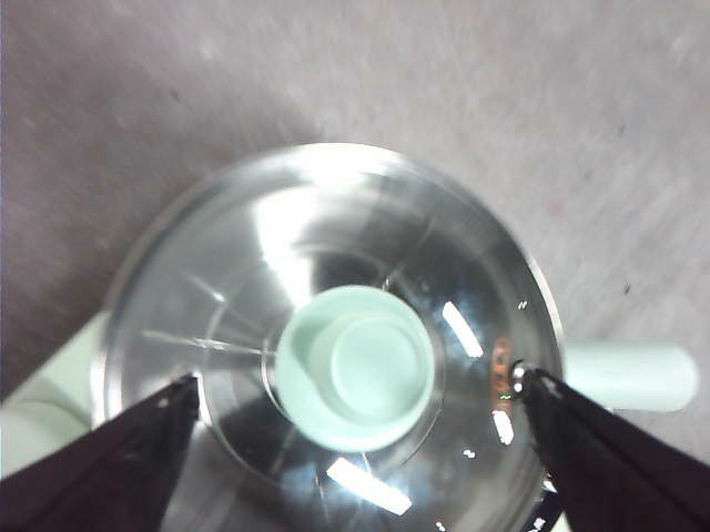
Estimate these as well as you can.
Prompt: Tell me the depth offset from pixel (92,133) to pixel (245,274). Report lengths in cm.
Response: -12.1

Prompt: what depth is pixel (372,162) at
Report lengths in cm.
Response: 18.2

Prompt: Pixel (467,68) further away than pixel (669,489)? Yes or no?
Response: Yes.

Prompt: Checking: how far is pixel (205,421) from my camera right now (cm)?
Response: 18.0

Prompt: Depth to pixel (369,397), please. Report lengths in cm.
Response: 13.0

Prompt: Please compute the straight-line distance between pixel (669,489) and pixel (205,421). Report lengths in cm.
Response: 14.9

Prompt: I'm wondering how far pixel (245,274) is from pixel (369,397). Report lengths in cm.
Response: 8.0

